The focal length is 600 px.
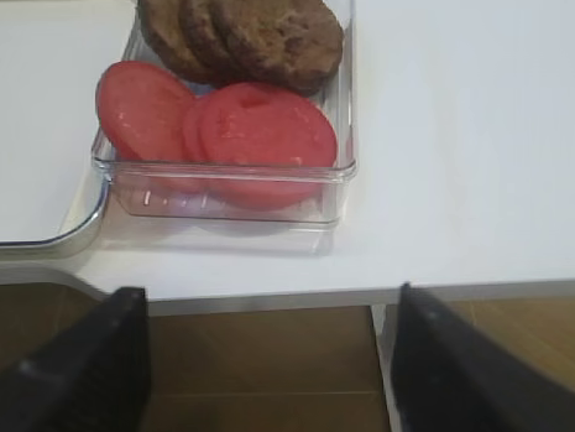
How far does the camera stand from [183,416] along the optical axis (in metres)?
1.093

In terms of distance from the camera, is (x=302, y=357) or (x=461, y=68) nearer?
(x=461, y=68)

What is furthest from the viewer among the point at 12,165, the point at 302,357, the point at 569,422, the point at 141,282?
the point at 302,357

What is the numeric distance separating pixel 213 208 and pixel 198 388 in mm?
863

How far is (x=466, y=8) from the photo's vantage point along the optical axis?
17.87 inches

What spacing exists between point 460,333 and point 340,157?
26.2 cm

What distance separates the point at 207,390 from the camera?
3.670 feet

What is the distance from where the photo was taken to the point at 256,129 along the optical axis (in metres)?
0.337

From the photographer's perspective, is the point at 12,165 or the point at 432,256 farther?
the point at 12,165

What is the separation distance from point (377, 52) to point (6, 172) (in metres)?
0.255

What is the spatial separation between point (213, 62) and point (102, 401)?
28.9 cm

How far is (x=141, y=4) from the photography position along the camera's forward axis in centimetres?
35.8

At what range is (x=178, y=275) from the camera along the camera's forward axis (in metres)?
0.315

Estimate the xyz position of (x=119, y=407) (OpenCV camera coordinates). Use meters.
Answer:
(-0.029, 0.033, 0.105)

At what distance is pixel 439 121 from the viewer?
15.08 inches

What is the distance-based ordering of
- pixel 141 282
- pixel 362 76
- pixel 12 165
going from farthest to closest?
pixel 362 76 > pixel 12 165 > pixel 141 282

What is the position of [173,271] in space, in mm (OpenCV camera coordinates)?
(-60, 29, 316)

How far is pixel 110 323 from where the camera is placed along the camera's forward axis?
9.9 centimetres

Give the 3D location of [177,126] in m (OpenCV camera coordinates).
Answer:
(-0.061, -0.050, 0.335)

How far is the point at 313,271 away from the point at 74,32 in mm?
262

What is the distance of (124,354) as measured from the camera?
10.6cm
